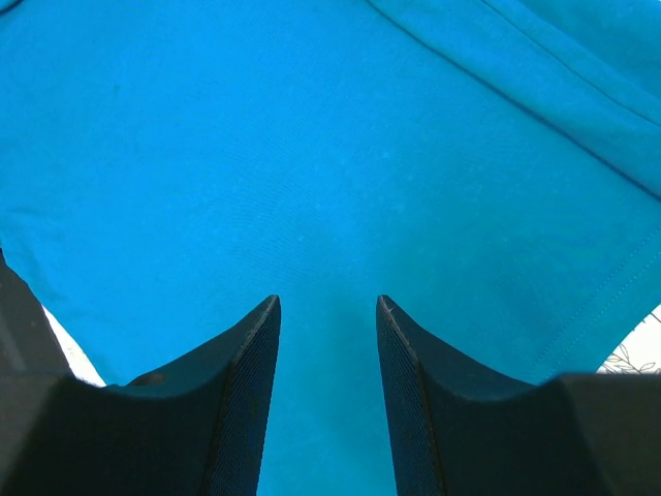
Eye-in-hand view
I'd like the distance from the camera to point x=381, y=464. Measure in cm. approx. 21.0 cm
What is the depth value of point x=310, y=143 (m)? approx. 0.226 m
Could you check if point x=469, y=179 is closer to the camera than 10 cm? no
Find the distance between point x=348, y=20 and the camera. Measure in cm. approx. 21.7 cm
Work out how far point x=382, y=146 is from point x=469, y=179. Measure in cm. approx. 4.7 cm
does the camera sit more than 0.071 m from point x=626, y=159 yes
